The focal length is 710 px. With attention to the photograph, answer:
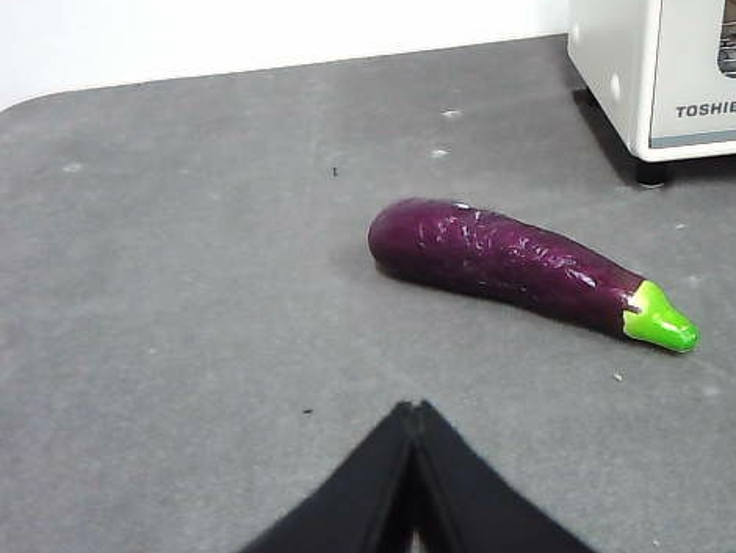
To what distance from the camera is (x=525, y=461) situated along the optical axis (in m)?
0.267

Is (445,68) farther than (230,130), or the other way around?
(445,68)

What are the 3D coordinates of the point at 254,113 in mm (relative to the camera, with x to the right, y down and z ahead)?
(-100, -144, 638)

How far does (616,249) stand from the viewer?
14.84 inches

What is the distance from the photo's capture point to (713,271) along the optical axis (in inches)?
13.70

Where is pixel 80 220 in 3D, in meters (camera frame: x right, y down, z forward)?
(-0.194, -0.038, 0.497)

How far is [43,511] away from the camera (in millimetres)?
283

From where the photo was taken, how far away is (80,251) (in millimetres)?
459

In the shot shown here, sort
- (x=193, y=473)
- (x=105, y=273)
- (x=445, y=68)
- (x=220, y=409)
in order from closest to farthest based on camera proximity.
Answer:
(x=193, y=473), (x=220, y=409), (x=105, y=273), (x=445, y=68)

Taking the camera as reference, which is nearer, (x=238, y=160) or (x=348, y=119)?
(x=238, y=160)

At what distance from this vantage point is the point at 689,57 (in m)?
0.367

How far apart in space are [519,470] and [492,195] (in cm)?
22.5

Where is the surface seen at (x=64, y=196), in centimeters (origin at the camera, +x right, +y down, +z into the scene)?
(-21.9, -5.8, 53.4)

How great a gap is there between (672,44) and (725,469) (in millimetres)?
224

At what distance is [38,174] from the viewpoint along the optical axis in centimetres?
57.7

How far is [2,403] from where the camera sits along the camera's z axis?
1.122ft

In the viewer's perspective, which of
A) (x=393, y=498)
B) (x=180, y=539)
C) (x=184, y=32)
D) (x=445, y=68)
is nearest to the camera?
(x=393, y=498)

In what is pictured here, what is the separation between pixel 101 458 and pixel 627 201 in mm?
314

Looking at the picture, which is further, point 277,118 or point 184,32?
point 184,32

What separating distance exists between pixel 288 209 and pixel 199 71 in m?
0.353

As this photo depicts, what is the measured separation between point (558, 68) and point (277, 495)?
19.58 inches

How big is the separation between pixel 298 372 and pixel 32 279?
7.95 inches

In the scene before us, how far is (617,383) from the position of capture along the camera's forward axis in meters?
0.294
